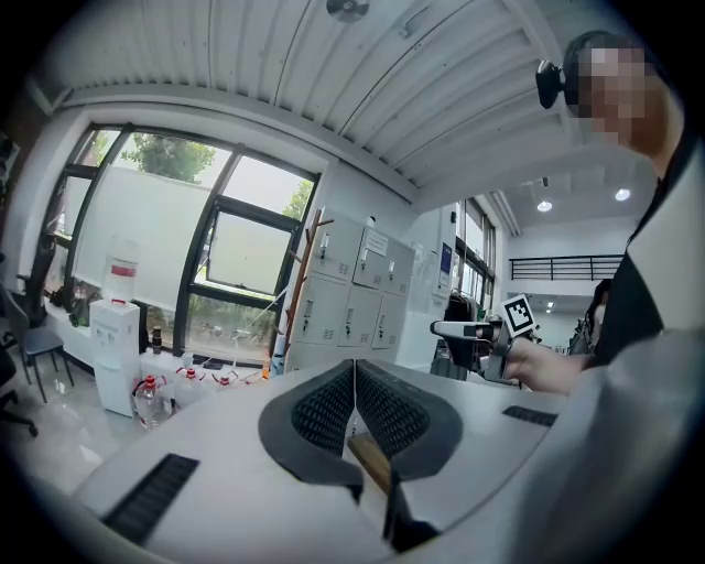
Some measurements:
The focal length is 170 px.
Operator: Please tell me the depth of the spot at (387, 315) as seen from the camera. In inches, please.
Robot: 52.6
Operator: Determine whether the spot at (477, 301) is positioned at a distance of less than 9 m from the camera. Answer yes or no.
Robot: Yes.
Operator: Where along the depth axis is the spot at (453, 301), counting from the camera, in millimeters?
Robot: 2561
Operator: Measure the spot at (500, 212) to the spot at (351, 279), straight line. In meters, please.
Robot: 6.601
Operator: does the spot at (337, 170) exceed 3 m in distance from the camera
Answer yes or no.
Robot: No.
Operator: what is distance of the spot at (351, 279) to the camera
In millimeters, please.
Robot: 1170
